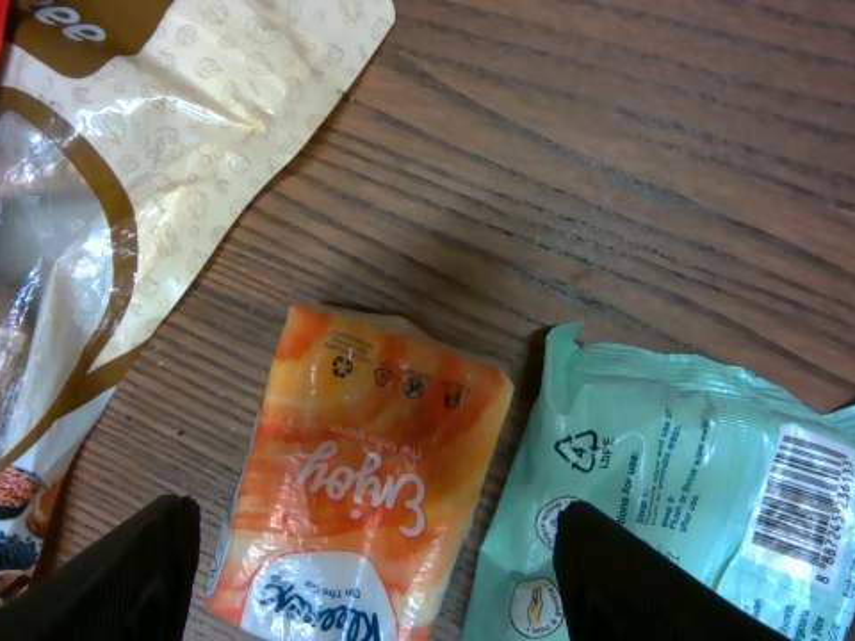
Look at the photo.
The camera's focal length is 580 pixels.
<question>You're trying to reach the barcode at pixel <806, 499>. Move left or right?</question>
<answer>right</answer>
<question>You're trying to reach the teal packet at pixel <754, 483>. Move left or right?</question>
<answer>right</answer>
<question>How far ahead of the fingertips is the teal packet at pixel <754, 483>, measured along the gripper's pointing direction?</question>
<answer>0.023 meters</answer>
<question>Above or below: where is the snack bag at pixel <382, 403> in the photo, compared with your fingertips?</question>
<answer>above</answer>
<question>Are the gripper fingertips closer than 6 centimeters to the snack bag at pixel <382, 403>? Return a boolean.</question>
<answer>true</answer>
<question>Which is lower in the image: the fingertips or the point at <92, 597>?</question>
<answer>the point at <92, 597></answer>
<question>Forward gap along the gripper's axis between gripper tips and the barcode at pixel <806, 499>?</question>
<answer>0.020 meters</answer>
